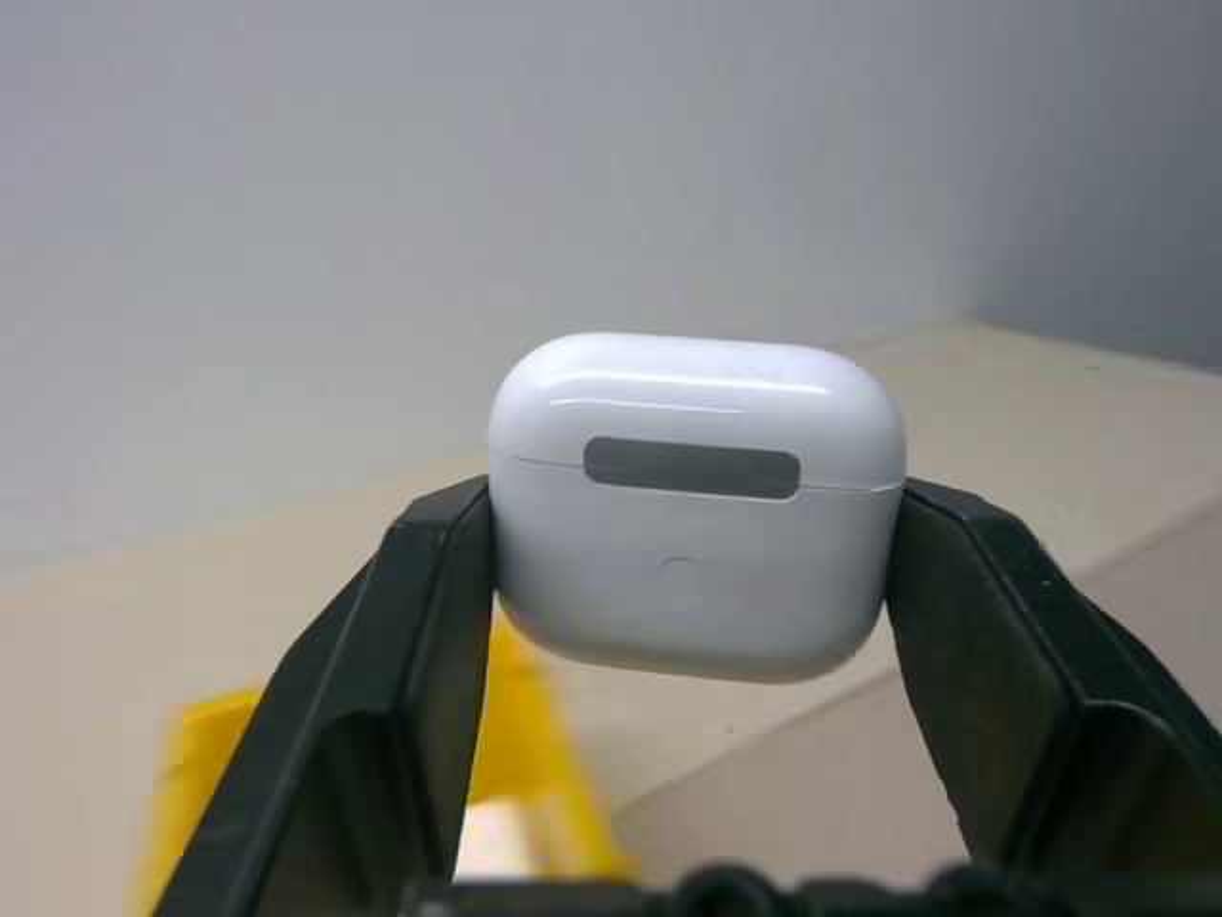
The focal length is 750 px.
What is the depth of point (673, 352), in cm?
9.0
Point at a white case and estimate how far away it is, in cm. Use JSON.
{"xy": [697, 491], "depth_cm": 8.7}
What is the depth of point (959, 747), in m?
0.073
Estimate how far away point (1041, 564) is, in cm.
7.1
